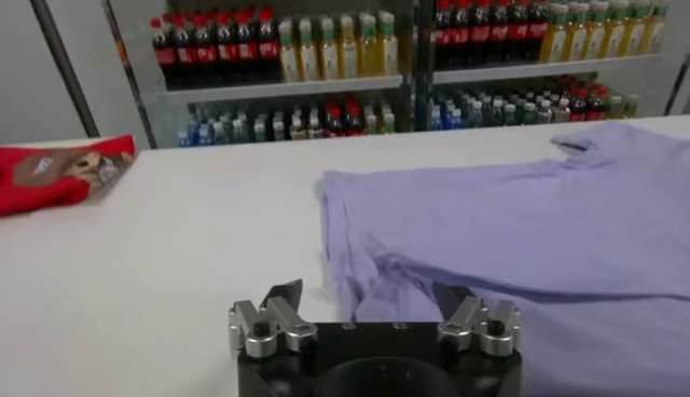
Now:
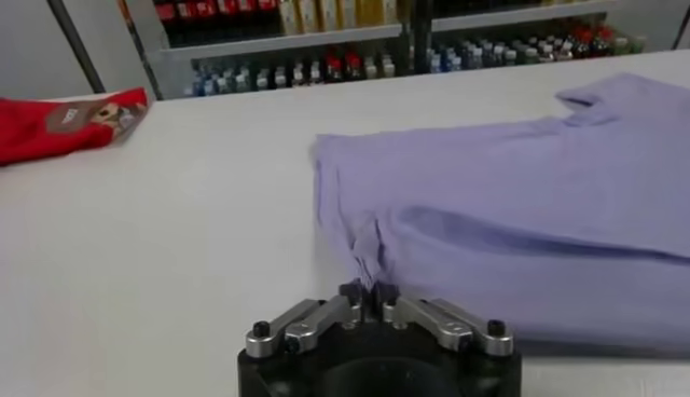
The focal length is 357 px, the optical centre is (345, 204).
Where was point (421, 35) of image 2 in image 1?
[422, 86]
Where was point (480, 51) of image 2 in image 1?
[479, 103]
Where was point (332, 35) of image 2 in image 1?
[333, 83]
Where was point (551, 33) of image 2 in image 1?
[547, 89]
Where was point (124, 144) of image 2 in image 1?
[103, 199]
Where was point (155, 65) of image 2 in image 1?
[150, 107]
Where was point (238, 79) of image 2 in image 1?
[235, 123]
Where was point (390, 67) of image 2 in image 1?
[390, 117]
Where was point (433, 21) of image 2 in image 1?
[435, 73]
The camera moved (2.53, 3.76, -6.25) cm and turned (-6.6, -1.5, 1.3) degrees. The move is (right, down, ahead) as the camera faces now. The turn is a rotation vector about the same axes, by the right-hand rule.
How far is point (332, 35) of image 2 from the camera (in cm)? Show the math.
In image 1: (333, 83)
Lens distortion: small
Without the rotation = (333, 83) rotated by (6.6, 1.5, -1.3) degrees = (339, 35)
Disparity in x = 339 - 332 = 7 px, too small to triangulate
Estimated depth ~ 127.6 cm
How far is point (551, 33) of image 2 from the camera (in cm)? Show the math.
In image 1: (547, 89)
Lens distortion: small
Without the rotation = (547, 89) rotated by (6.6, 1.5, -1.3) degrees = (566, 34)
Disparity in x = 566 - 551 = 15 px
Pixels from centre = 566 - 345 = 221 px
Depth = (focal length * move right - pixels from centre * move ahead) / disparity = (357 * 2.53 - 221 * (-6.25)) / 15 = (903.21 - (-1381.25)) / 15 = 2284.46 / 15 = 152.3 cm
